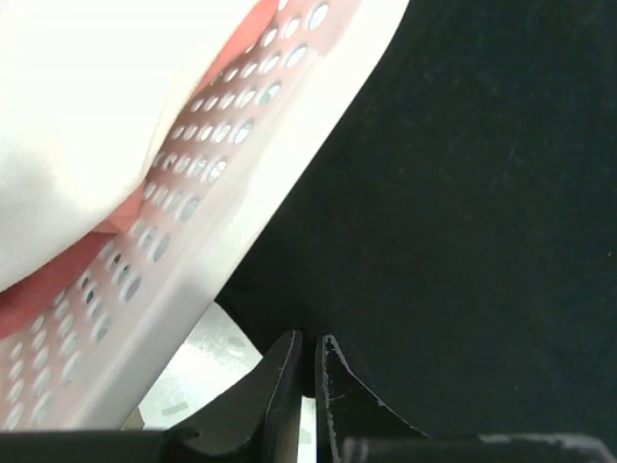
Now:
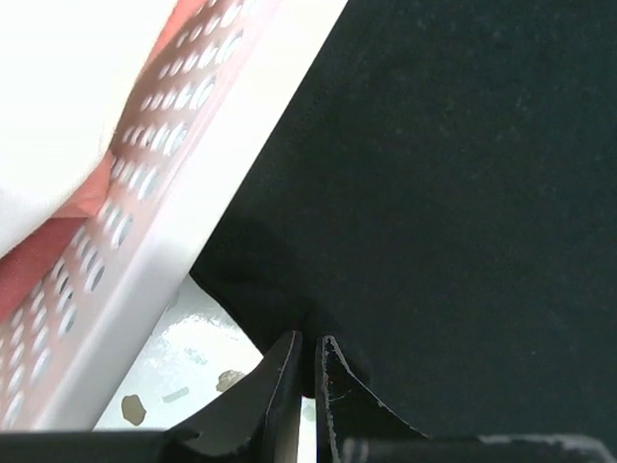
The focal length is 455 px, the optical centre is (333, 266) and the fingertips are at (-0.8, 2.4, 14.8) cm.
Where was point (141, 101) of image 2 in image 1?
[174, 130]
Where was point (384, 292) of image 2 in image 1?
[379, 321]
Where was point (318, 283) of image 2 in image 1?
[318, 308]
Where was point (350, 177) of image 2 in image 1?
[355, 210]
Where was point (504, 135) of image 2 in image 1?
[498, 181]
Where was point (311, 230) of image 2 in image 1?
[315, 258]
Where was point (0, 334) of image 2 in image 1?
[18, 338]
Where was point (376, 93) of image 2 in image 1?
[383, 135]
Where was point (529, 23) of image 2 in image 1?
[524, 82]
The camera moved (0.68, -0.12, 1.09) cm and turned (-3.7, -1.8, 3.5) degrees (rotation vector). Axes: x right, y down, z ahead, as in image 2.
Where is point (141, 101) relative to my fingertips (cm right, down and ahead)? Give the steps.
Match in image 1: (174, 130)
Lens distortion: small
With the camera's turn undone = (174, 130) rotated by (3.7, 1.8, -3.5) degrees = (178, 109)
Disparity in x = 178 - 141 = 37 px
Pixels from centre = 178 - 333 = -155 px
Depth = (focal length · move right - pixels from centre · move ahead) / disparity = (455 · 0.68 - (-155) · 1.09) / 37 = (309.4 - (-168.95)) / 37 = 478.35 / 37 = 12.9 cm
Right of the camera = (x - centre x) · depth / focal length = (141 - 333) · 12.9 / 455 = -5.4 cm
Down from the camera = (y - centre y) · depth / focal length = (101 - 266) · 12.9 / 455 = -4.7 cm
Offset = (right, down, depth) - fingertips = (-5.4, -4.7, 12.9) - (-0.8, 2.4, 14.8) = (-4.6, -7.1, -1.9) cm
Between the fingers? no
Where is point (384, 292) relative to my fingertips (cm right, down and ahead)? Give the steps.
Match in image 1: (379, 321)
Lens distortion: small
With the camera's turn undone = (379, 321) rotated by (3.7, 1.8, -3.5) degrees = (396, 288)
Disparity in x = 396 - 384 = 12 px
Pixels from centre = 396 - 333 = 63 px
Depth = (focal length · move right - pixels from centre · move ahead) / disparity = (455 · 0.68 - 63 · 1.09) / 12 = (309.4 - 68.67) / 12 = 240.73 / 12 = 20.1 cm
Right of the camera = (x - centre x) · depth / focal length = (384 - 333) · 20.1 / 455 = 2.3 cm
Down from the camera = (y - centre y) · depth / focal length = (292 - 266) · 20.1 / 455 = 1.1 cm
Offset = (right, down, depth) - fingertips = (2.3, 1.1, 20.1) - (-0.8, 2.4, 14.8) = (3.1, -1.3, 5.3) cm
Between the fingers? no
